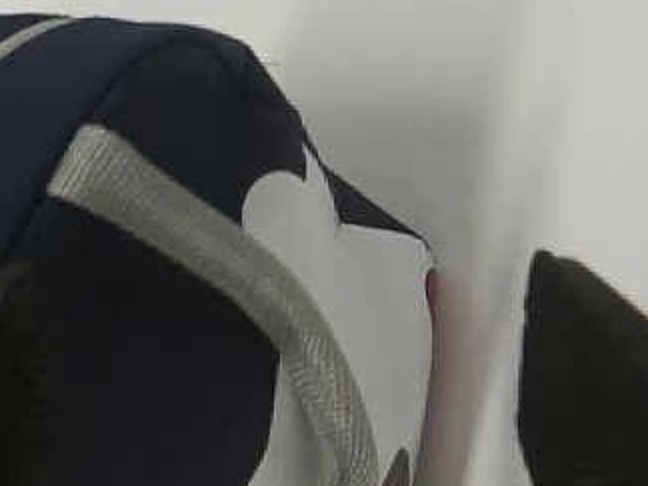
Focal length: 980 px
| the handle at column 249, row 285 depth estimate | 23.2 centimeters. |
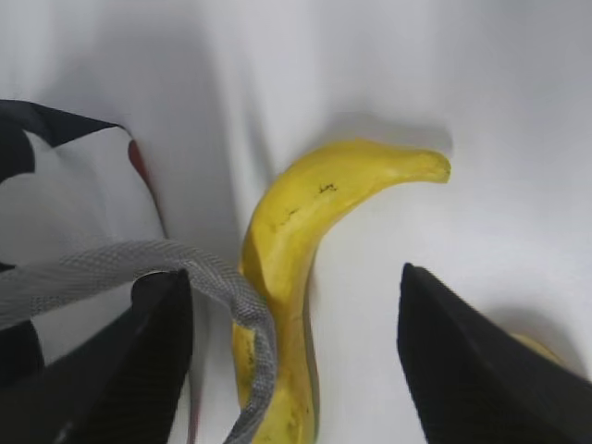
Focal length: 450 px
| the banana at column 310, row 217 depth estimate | 21.2 centimeters. |
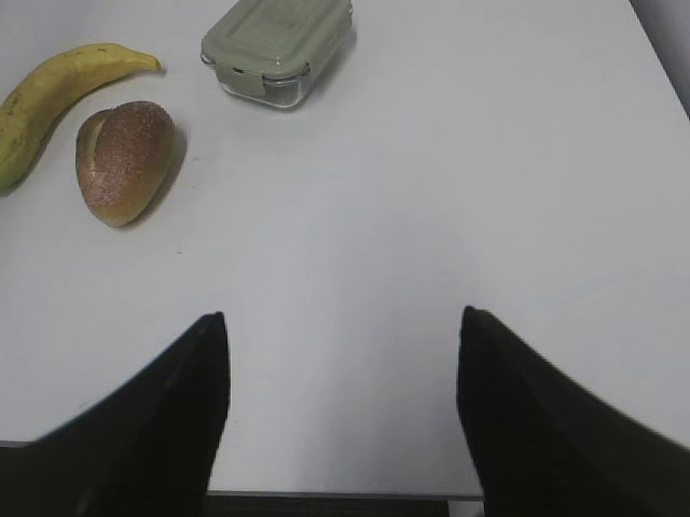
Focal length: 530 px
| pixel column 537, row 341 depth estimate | 35.2 centimeters. |
